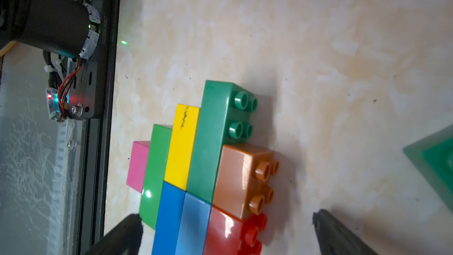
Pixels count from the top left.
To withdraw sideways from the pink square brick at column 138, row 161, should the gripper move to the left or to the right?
right
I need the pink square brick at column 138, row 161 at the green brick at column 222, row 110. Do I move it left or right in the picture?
right
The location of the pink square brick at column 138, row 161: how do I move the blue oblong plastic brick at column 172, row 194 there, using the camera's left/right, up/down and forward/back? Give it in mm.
left 30 / up 15 / forward 19
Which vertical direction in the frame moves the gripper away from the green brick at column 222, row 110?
down
